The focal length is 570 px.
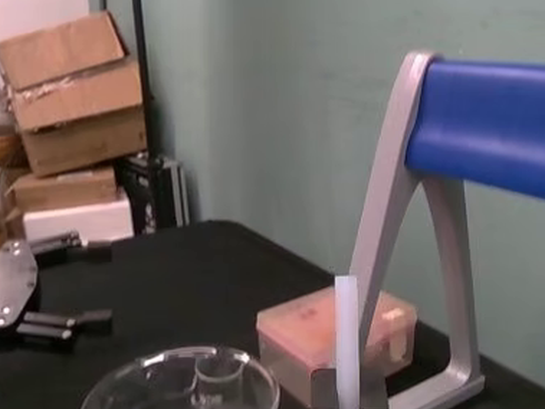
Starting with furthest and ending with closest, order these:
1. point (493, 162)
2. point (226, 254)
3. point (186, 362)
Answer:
point (226, 254)
point (186, 362)
point (493, 162)

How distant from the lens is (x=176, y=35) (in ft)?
5.696

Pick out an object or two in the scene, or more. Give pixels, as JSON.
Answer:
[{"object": "rod", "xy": [345, 354]}]

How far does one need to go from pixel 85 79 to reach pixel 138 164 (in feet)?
1.029

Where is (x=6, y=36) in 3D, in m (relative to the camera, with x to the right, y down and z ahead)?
(-1.146, -0.726, 2.490)

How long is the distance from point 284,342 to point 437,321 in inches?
21.96

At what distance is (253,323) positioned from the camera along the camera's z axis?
592mm

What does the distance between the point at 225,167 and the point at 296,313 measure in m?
1.131

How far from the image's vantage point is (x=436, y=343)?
1.754ft

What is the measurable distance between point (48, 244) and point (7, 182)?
1909 mm

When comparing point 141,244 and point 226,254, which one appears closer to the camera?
point 226,254

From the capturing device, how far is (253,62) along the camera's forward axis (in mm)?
1338

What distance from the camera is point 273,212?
1.395m

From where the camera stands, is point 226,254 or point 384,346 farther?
point 226,254

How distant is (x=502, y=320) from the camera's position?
822 mm

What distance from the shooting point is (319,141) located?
1.159 m

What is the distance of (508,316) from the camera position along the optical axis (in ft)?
2.665

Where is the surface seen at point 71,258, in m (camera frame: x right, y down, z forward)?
(-0.157, 0.042, 0.457)
